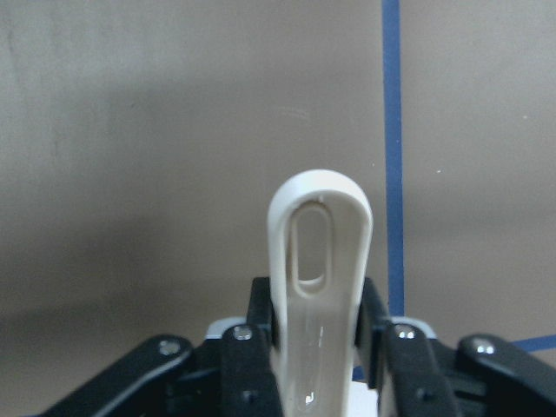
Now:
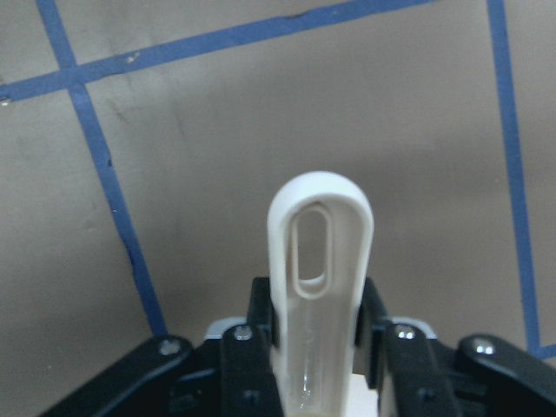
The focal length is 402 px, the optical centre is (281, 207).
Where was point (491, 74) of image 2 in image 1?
[378, 51]
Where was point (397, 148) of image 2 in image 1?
[272, 113]
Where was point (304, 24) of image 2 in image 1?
out of view
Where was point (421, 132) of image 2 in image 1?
[300, 100]
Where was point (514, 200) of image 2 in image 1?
[390, 189]
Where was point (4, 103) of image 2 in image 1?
out of view
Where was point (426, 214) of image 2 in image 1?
hidden
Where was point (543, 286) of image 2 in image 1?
[412, 287]
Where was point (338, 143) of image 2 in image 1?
[207, 96]
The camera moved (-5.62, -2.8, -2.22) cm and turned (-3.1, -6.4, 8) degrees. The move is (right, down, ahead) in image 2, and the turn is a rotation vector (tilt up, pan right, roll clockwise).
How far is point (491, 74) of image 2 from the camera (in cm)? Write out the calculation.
Match in image 1: (378, 51)
Lens distortion: small
Corrected for the turn = (378, 51) rotated by (3.1, 6.4, -8) degrees = (404, 4)
Shift in x = 404 - 491 = -87 px
Pixels from centre = 404 - 281 = 123 px
Depth = (focal length · move right - pixels from centre · move ahead) / shift = (402 · (-5.62) - 123 · (-2.22)) / (-87) = (-2259.24 - (-273.06)) / (-87) = -1986.18 / (-87) = 22.8 cm
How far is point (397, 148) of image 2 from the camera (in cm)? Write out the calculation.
Match in image 1: (272, 113)
Lens distortion: small
Corrected for the turn = (272, 113) rotated by (3.1, 6.4, -8) degrees = (302, 89)
Shift in x = 302 - 397 = -95 px
Pixels from centre = 302 - 281 = 21 px
Depth = (focal length · move right - pixels from centre · move ahead) / shift = (402 · (-5.62) - 21 · (-2.22)) / (-95) = (-2259.24 - (-46.62)) / (-95) = -2212.62 / (-95) = 23.3 cm
